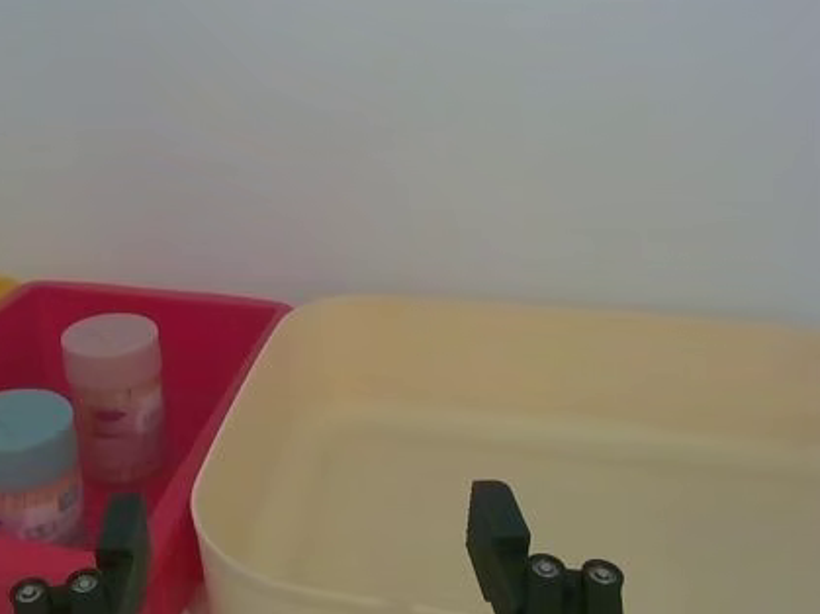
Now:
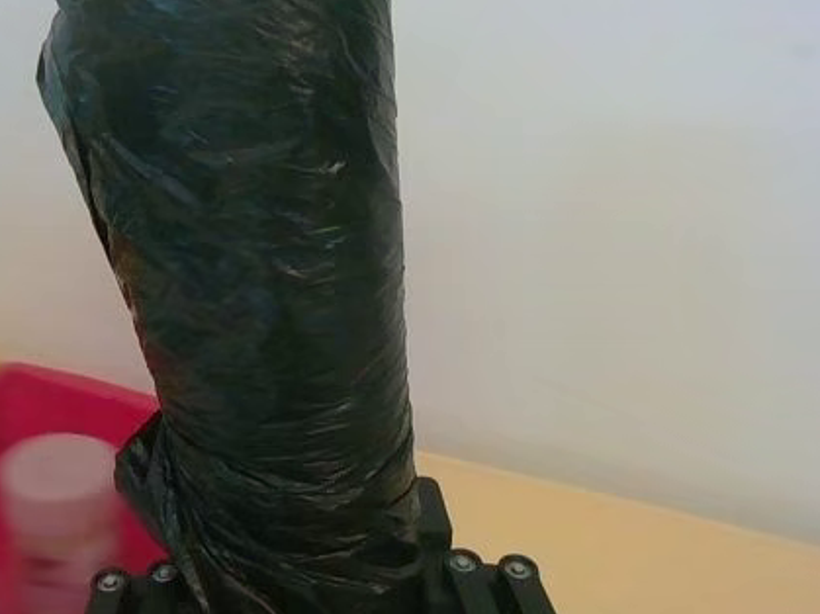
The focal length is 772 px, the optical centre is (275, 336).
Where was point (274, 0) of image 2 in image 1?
moved
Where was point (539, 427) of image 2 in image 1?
[436, 270]
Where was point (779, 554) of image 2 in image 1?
[636, 327]
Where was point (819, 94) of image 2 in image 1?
out of view
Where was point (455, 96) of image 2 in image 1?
out of view
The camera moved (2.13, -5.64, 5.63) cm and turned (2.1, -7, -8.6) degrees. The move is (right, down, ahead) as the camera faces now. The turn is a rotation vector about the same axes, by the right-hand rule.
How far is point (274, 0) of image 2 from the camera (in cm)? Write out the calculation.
Match in image 1: it moved, so can't triangulate
Depth ≈ 9.4 cm
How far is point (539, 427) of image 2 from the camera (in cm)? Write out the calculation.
Match in image 1: (436, 270)
Lens distortion: small
With the camera's turn undone = (436, 270) rotated by (-2.1, 7, 8.6) degrees = (543, 329)
Shift in y = 329 − 427 = -98 px
Pixels from centre = 329 − 336 = -7 px
Depth = (focal length × move down − pixels from centre × move ahead) / shift = (772 × (-5.64) − (-7) × 5.63) / (-98) = (-4354.08 − (-39.41)) / (-98) = -4314.67 / (-98) = 44.0 cm
